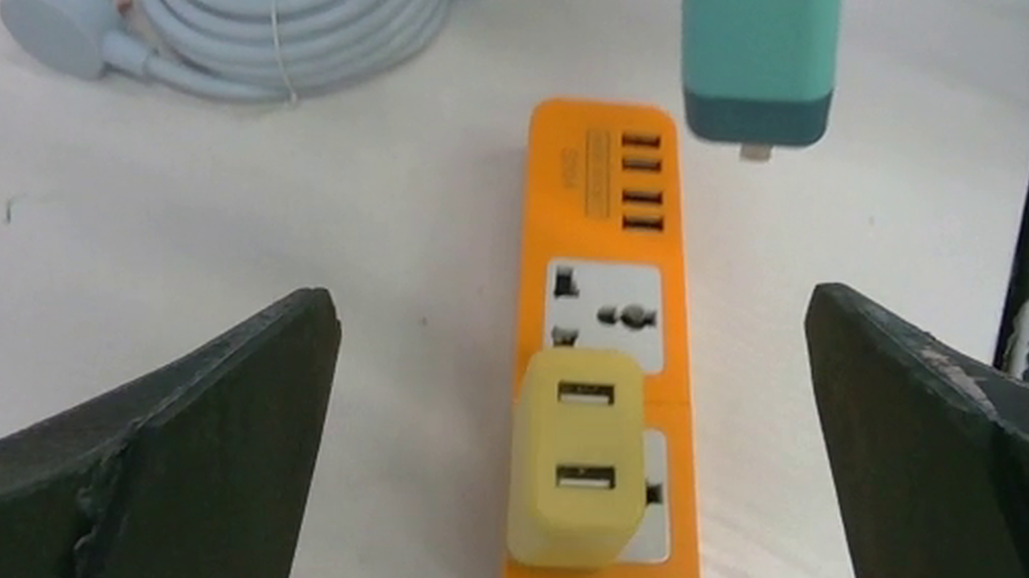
Would it be correct to say the orange power strip sits farther from the lens than the yellow plug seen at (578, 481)? yes
If a level laser beam moves upward across the image from its bottom, which of the yellow plug or the orange power strip does it cross first? the yellow plug
